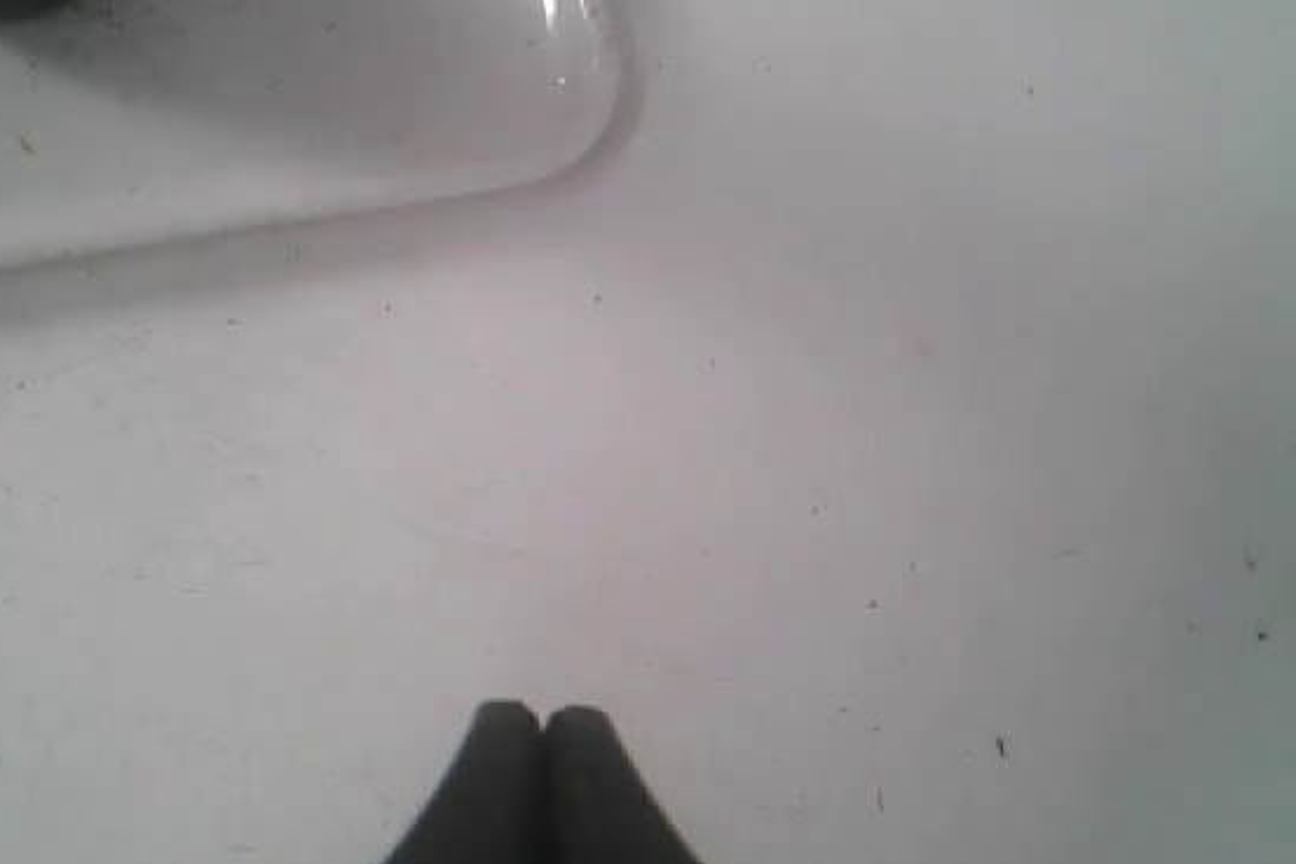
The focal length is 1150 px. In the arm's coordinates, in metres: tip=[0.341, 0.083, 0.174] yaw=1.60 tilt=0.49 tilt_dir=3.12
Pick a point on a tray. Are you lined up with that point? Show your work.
Tray: pixel (265, 122)
Going straight down, the gripper lands at: (507, 710)
Error right in the image ≈ -0.068 m
Error up in the image ≈ 0.153 m
Image right, in the arm's axes = (cos(yaw), sin(yaw)) = (cos(1.60), sin(1.60)) = (-0.029, 1.000)
Image up, in the arm's axes = (-sin(yaw), cos(yaw)) = (-1.000, -0.029)
Move = error right * image right + error up * image up = -0.068 * (-0.029, 1.000) + 0.153 * (-1.000, -0.029) = (-0.151, -0.072) m
Goal = tip + move = (0.341, 0.083) + (-0.151, -0.072) = (0.190, 0.011) m
Distance to move = sqrt((-0.151)^2 + (-0.072)^2) = 0.167 m
Lined up (within 0.02 m)? 0.167 >= 0.02, so no
